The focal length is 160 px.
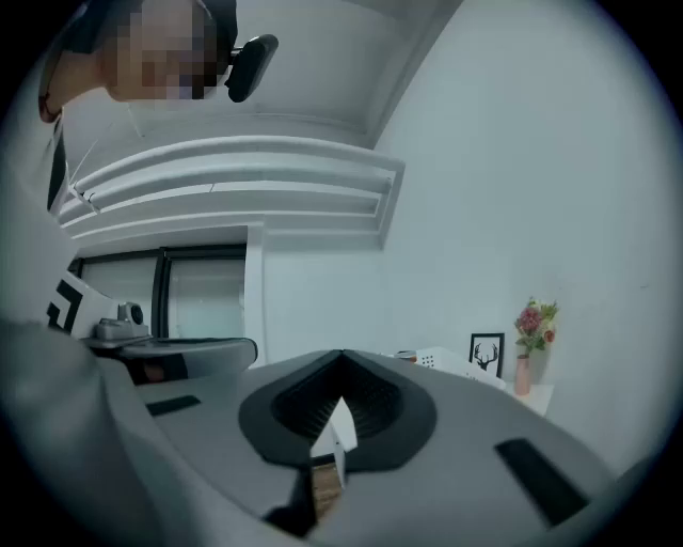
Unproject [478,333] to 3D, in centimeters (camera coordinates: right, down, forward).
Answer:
(58.9, 27.7, 54.9)

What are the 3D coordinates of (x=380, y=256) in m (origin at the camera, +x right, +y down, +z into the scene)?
(0.312, -0.108, 1.309)

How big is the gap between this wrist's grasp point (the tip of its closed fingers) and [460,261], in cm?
78.5

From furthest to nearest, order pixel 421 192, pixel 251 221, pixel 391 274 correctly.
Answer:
pixel 391 274, pixel 251 221, pixel 421 192

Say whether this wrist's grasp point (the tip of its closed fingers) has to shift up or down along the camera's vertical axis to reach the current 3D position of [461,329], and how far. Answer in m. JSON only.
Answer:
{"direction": "down", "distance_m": 0.231}

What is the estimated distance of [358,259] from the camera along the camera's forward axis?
4.065ft

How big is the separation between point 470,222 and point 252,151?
1131 millimetres

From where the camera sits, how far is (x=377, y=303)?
1182 mm

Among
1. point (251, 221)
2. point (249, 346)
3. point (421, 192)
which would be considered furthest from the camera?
point (251, 221)

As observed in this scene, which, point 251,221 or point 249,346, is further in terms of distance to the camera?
point 251,221

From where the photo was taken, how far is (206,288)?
1.052 metres

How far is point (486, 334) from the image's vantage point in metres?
0.513

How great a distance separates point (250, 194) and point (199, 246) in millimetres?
608

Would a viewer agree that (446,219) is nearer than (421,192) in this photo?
Yes

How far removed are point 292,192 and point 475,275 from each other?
121.1 centimetres

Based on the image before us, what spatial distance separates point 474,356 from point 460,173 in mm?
823

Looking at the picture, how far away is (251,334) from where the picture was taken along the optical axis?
0.841 meters

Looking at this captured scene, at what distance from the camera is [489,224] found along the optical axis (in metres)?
0.503

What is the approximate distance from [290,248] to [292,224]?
0.192 meters

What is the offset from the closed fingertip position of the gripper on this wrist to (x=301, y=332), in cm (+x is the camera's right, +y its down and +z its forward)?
(-25.6, 34.8, 86.6)

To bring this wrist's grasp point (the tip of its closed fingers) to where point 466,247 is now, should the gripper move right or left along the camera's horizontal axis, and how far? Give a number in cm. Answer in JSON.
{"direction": "right", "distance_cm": 56.5}

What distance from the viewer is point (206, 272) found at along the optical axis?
107.4cm

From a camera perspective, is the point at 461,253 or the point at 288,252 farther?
the point at 288,252

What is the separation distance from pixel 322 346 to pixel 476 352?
0.851 meters

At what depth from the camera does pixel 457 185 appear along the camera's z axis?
24.35 inches

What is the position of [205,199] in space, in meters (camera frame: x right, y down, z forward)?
(-0.958, -0.493, 0.869)

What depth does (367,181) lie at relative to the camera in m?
1.070
